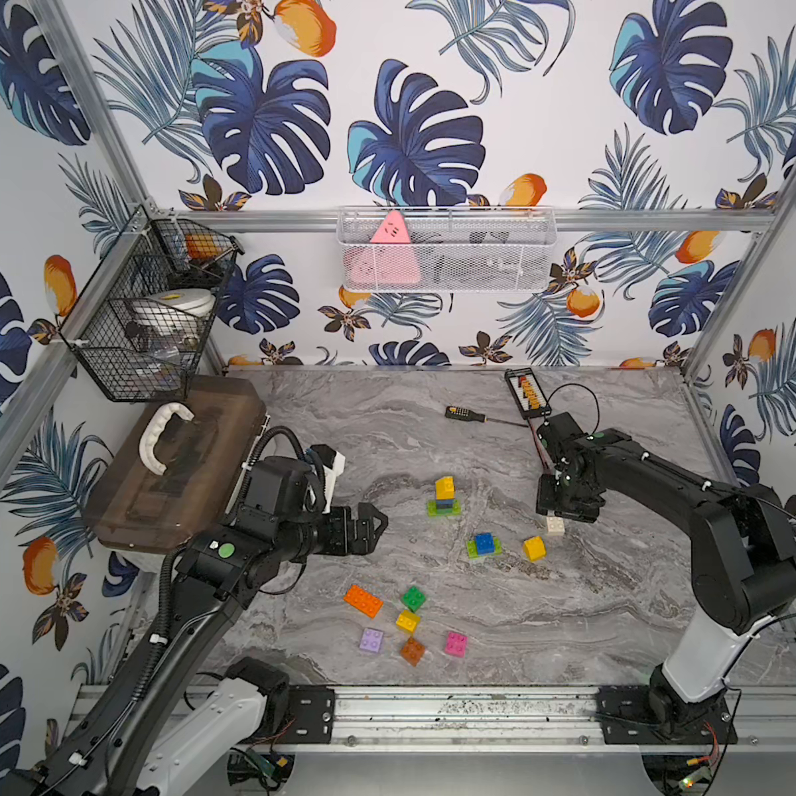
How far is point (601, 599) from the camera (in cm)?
88.0
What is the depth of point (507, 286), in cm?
93.2
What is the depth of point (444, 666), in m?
0.811
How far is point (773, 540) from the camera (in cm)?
50.0
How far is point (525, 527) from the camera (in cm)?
97.0
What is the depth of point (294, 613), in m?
0.867
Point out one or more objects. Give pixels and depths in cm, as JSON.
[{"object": "yellow small lego brick", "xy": [446, 489], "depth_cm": 91.7}, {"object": "pink square lego brick", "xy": [456, 644], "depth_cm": 81.7}, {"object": "lime long base lego brick", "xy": [442, 507], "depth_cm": 98.4}, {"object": "black screwdriver bit case", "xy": [526, 389], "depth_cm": 116.8}, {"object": "brown square lego brick", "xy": [412, 650], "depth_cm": 81.3}, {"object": "yellow sloped lego brick", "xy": [408, 621], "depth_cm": 82.6}]
